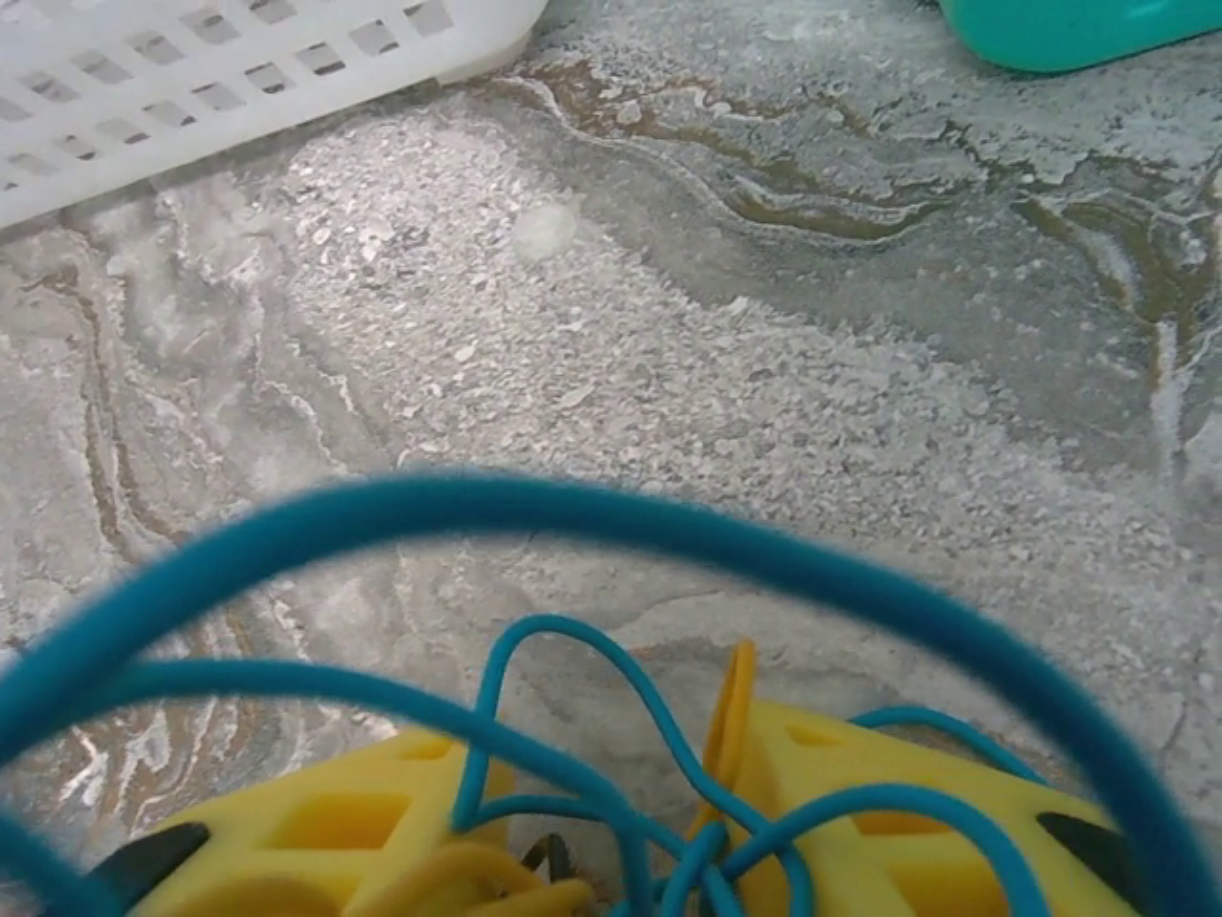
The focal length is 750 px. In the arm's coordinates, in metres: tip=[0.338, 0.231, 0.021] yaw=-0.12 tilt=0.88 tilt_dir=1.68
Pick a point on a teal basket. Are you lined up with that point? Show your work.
Teal basket: pixel (1037, 37)
Spot straight below the gripper: (635, 743)
Gap right in the picture ~ 0.067 m
Gap up in the picture ~ 0.094 m
Picture right, in the arm's axes = (cos(yaw), sin(yaw)) = (cos(-0.12), sin(-0.12)) = (0.993, -0.120)
Picture up, in the arm's axes = (-sin(yaw), cos(yaw)) = (0.120, 0.993)
Move = gap right * picture right + gap up * picture up = 0.067 * (0.993, -0.120) + 0.094 * (0.120, 0.993) = (0.078, 0.085) m
New position = tip + move = (0.338, 0.231) + (0.078, 0.085) = (0.416, 0.316) m
Distance to move = sqrt(0.078**2 + 0.085**2) = 0.115 m
Lined up (within 0.02 m)? 0.115 >= 0.02, so no
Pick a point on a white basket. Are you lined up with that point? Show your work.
White basket: pixel (121, 90)
Spot straight below the gripper: (635, 743)
Gap right in the picture ~ -0.078 m
Gap up in the picture ~ 0.104 m
Picture right, in the arm's axes = (cos(yaw), sin(yaw)) = (cos(-0.12), sin(-0.12)) = (0.993, -0.120)
Picture up, in the arm's axes = (-sin(yaw), cos(yaw)) = (0.120, 0.993)
Move = gap right * picture right + gap up * picture up = -0.078 * (0.993, -0.120) + 0.104 * (0.120, 0.993) = (-0.065, 0.113) m
New position = tip + move = (0.338, 0.231) + (-0.065, 0.113) = (0.273, 0.344) m
Distance to move = sqrt((-0.065)**2 + 0.113**2) = 0.130 m
Lined up (within 0.02 m)? 0.130 >= 0.02, so no
